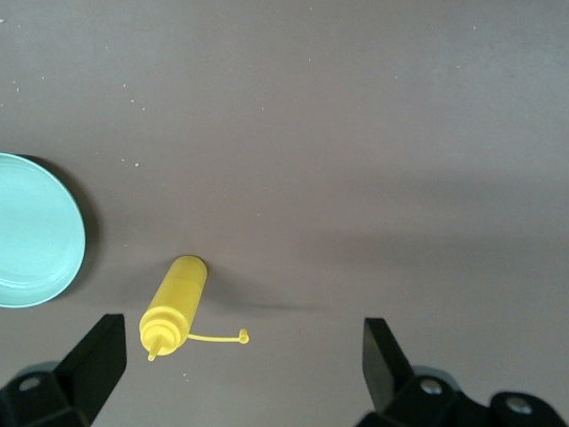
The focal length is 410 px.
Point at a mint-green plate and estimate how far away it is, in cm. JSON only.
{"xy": [11, 225], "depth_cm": 51.1}
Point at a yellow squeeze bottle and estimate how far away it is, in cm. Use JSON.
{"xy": [166, 321], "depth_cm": 38.3}
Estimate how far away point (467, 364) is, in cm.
54.2
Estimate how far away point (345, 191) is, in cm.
49.6
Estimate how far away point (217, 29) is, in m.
0.462
